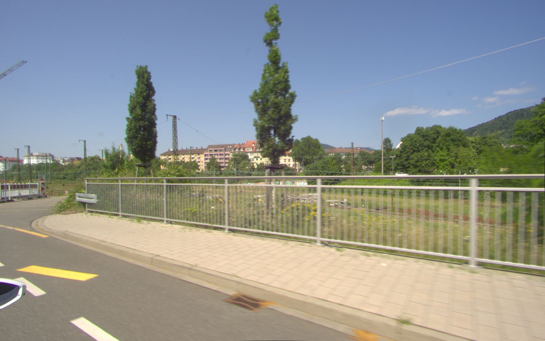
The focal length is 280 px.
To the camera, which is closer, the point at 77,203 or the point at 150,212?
the point at 150,212

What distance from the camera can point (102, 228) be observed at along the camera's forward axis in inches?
295

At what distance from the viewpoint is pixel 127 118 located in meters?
12.0

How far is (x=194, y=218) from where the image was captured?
8.09 metres

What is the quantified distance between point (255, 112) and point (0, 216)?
10.2 metres

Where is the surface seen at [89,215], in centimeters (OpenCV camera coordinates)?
(-656, 137, 997)

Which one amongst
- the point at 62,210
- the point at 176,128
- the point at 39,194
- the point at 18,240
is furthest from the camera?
the point at 176,128

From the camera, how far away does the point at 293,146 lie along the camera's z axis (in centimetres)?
849

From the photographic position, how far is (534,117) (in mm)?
65540

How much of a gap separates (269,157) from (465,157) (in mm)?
80732

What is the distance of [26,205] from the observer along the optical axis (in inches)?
550

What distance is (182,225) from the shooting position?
7.76 metres

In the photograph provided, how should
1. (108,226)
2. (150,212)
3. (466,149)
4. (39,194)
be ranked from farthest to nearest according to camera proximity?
(466,149) → (39,194) → (150,212) → (108,226)

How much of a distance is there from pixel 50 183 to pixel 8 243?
2134 cm

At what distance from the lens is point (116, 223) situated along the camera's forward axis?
321 inches

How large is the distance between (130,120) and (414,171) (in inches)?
3168

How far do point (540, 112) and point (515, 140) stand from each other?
7880mm

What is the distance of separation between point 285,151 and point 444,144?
275 feet

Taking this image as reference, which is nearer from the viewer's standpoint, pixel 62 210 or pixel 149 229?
pixel 149 229

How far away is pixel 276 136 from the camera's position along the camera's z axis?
27.7 feet

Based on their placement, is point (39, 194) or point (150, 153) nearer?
point (150, 153)

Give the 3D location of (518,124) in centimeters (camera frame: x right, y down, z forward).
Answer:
(5799, -1173, 6573)

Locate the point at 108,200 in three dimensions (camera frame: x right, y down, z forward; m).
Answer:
(-5.95, 0.87, 10.08)
